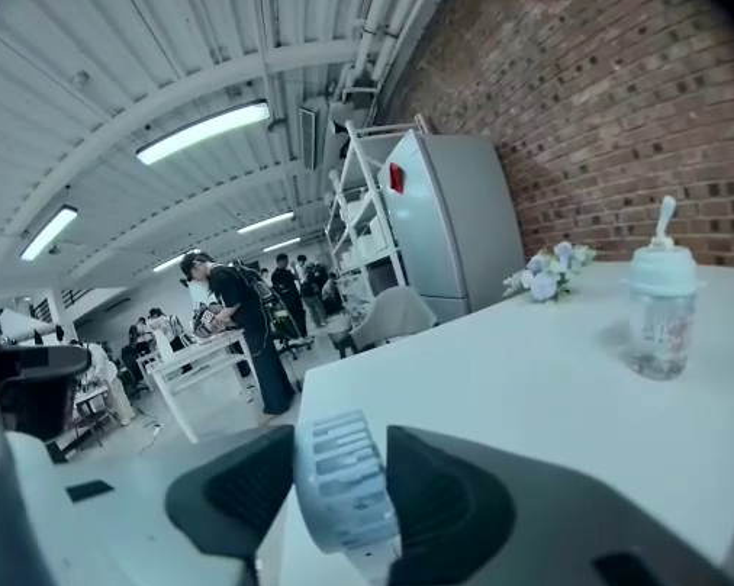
- Work out which of the spot at pixel (380, 160) and the spot at pixel (341, 286) is closer to the camera.
- the spot at pixel (380, 160)
- Does the spot at pixel (187, 211) appear deeper in the image than the spot at pixel (454, 234)? Answer yes or no.
- yes
- For this image, is the spot at pixel (212, 211) less than 5m away from the camera? Answer yes or no.
- yes
- From the camera's point of view, is the spot at pixel (354, 232) or the spot at pixel (269, 174) farther away?
- the spot at pixel (269, 174)
